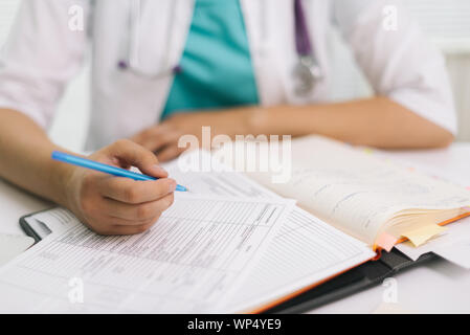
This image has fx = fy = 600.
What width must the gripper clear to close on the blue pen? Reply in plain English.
Just about 0.3 inches.
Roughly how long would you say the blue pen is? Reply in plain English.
around 5.2 inches
